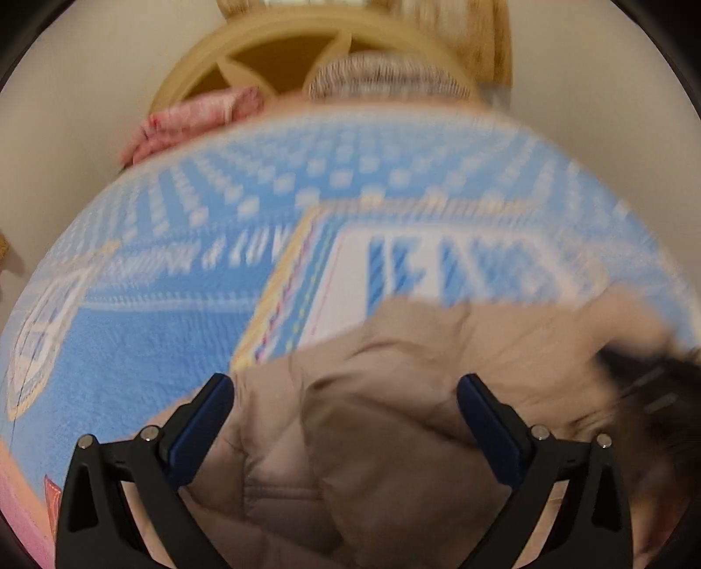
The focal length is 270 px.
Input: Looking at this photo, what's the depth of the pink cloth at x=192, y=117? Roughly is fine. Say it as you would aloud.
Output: Sixty-two centimetres.
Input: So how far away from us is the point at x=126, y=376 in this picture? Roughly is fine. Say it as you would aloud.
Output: Fifteen centimetres.
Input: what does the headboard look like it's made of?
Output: probably wood
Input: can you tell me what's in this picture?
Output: a slightly blurry view of a bed with a blue and white patterned cover, a bunched-up beige padded jacket or cloth in front of the gripper, and folded fabric and a pillow up by the headboard.
